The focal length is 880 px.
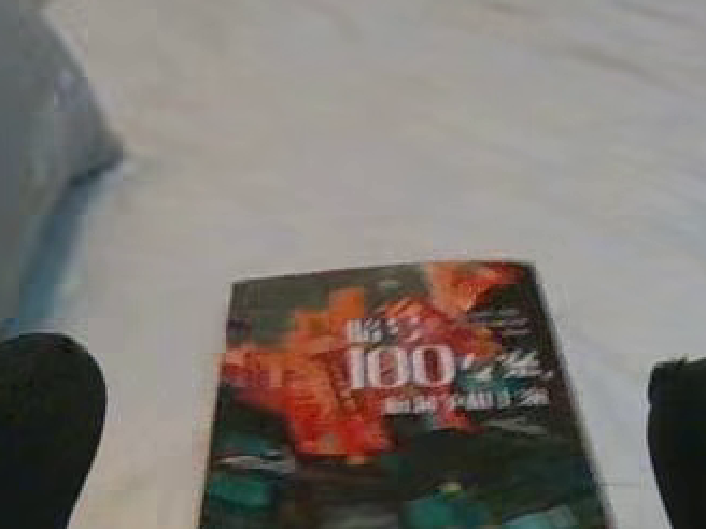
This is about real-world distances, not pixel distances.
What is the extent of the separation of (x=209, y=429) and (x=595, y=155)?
30.7 centimetres

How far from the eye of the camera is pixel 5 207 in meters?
0.374

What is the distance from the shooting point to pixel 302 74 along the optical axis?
0.619 meters

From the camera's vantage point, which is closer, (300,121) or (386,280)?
(386,280)

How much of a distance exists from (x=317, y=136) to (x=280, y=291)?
170 millimetres

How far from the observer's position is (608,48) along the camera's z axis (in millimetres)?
670

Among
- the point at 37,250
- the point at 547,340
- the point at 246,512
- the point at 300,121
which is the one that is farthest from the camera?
the point at 300,121

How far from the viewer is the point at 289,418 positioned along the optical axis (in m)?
0.336

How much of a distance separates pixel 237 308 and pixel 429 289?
8.8 cm

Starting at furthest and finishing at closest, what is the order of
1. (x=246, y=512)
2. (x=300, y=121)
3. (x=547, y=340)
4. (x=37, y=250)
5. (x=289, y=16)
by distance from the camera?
(x=289, y=16)
(x=300, y=121)
(x=37, y=250)
(x=547, y=340)
(x=246, y=512)

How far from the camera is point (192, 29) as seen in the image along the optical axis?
68.7 cm

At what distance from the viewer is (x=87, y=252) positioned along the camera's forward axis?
0.442 metres

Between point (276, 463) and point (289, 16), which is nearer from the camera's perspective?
point (276, 463)

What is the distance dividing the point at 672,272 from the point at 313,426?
0.213m

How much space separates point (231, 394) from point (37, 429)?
0.271 meters

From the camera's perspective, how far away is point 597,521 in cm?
29.4

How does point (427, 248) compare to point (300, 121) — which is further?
point (300, 121)

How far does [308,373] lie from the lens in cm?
35.7

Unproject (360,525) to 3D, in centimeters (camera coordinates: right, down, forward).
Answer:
(0.2, 9.1, 29.6)

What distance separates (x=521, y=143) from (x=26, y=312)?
312 mm

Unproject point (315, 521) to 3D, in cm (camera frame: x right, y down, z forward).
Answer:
(-1.3, 9.0, 29.7)

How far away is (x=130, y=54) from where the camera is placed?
0.641m

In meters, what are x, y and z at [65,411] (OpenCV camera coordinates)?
(-0.030, 0.016, 0.089)
